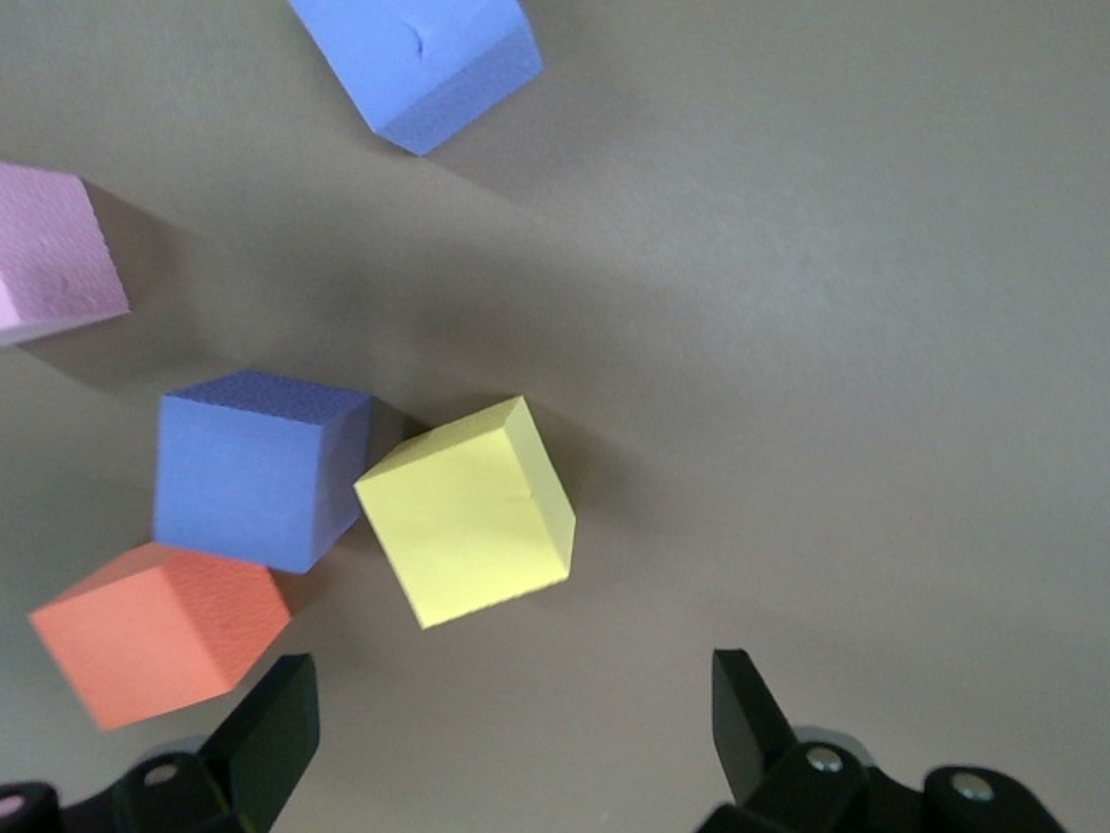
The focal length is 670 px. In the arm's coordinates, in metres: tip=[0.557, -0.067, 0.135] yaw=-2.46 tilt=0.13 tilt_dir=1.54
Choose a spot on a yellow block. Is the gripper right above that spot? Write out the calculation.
Yellow block: pixel (469, 512)
Where the gripper would land: (545, 536)
Gap right in the picture ≈ -0.028 m
Gap up in the picture ≈ 0.008 m
Picture right, in the arm's axes = (cos(yaw), sin(yaw)) = (cos(-2.46), sin(-2.46)) = (-0.777, -0.630)
Picture up, in the arm's axes = (-sin(yaw), cos(yaw)) = (0.630, -0.777)
Move = gap right · picture right + gap up · picture up = -0.028 · (-0.777, -0.630) + 0.008 · (0.630, -0.777) = (0.027, 0.011) m
New position = tip + move = (0.557, -0.067) + (0.027, 0.011) = (0.584, -0.056) m
Distance to move = √(0.027² + 0.011²) = 0.029 m
Lined up (within 0.02 m)? 0.029 ≥ 0.02, so no
